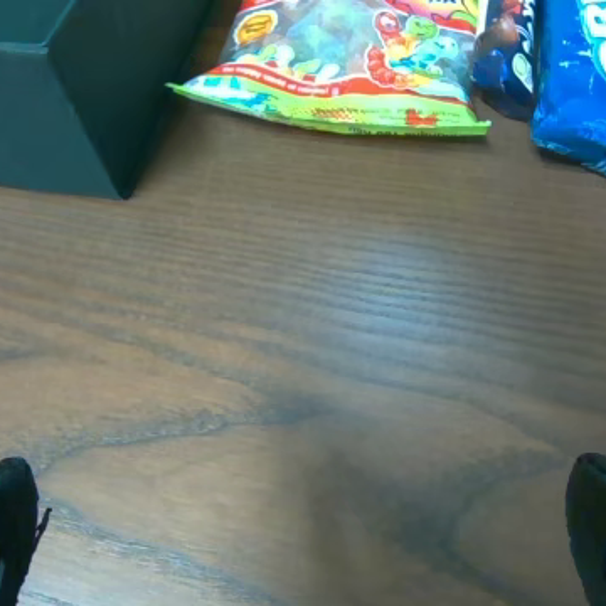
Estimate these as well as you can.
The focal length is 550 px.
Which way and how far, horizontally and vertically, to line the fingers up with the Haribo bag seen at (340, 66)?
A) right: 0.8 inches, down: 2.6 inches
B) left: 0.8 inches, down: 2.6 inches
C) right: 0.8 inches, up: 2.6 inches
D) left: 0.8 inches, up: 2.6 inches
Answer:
C
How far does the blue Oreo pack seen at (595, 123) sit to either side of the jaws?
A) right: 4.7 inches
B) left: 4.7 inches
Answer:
A
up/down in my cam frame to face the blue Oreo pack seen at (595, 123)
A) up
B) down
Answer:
A
